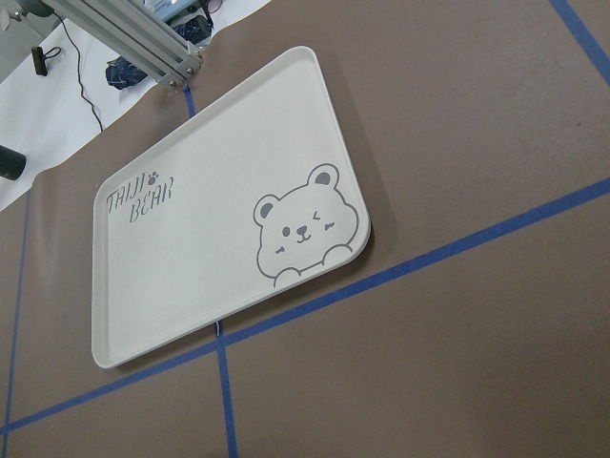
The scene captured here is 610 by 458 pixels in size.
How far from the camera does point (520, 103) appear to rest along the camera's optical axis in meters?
0.348

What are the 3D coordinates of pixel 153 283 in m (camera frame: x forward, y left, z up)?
(0.518, 0.179, -0.066)

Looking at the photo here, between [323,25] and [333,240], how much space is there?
259 mm

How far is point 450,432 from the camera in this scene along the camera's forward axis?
30.6 centimetres

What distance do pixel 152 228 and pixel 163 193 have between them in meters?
0.047

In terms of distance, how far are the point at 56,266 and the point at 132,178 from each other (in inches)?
7.29

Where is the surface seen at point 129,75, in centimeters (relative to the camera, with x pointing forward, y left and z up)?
(86.5, 34.7, 29.8)

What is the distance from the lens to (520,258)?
315mm

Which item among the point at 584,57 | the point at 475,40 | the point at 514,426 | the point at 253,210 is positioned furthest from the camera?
the point at 253,210

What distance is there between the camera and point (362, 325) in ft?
1.196

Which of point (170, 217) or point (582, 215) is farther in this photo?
point (170, 217)

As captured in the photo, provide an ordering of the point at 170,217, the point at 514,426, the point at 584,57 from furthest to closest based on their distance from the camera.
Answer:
the point at 170,217 > the point at 584,57 > the point at 514,426

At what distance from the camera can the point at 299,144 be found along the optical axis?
45.9 cm

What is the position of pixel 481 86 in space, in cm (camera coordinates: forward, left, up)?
(37.0, -14.8, 11.9)

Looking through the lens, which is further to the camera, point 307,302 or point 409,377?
point 307,302

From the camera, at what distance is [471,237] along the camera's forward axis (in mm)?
338

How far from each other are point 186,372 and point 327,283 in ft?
0.602

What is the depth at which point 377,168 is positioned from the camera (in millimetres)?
402

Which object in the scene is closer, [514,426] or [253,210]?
[514,426]

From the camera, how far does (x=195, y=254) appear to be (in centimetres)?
49.5

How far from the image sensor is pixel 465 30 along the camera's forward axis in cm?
39.5

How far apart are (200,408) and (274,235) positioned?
184mm

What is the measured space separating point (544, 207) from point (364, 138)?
0.170 metres
